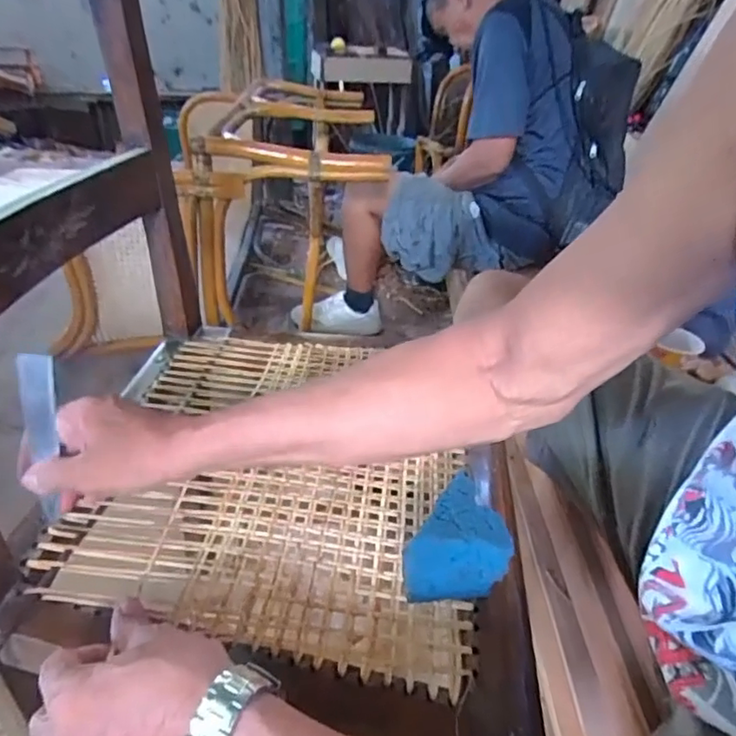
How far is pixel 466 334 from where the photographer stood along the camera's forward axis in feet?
1.267

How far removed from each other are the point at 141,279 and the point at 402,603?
97.4 cm

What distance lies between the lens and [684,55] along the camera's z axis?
152.0 cm

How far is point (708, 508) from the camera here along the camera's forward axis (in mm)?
366

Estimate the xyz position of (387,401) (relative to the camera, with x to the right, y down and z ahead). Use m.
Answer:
(0.013, 0.023, 0.385)

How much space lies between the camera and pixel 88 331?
1.227 meters

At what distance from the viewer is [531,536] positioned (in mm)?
807

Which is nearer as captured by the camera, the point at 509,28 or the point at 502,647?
the point at 502,647

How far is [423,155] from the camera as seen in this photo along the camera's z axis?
2.033m

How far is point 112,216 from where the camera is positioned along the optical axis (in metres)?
0.546

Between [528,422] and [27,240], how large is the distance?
40.3 centimetres

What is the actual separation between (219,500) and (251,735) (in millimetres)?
237

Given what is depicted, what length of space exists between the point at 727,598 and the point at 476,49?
106.6 centimetres

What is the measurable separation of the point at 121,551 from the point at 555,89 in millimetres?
1109

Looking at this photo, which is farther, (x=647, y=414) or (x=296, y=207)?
(x=296, y=207)

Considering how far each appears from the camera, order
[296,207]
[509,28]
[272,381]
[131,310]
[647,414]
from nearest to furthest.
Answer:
1. [647,414]
2. [272,381]
3. [509,28]
4. [131,310]
5. [296,207]

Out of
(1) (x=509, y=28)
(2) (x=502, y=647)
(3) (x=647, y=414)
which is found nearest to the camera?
(2) (x=502, y=647)

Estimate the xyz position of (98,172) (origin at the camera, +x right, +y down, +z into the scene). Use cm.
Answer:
(-24.9, -18.1, 52.3)

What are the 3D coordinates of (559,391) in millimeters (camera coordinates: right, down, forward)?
(120, 15, 357)

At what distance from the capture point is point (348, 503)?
0.485 metres

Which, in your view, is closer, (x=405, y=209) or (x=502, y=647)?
(x=502, y=647)

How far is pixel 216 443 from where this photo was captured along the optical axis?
400mm

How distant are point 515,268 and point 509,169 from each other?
22.0 centimetres
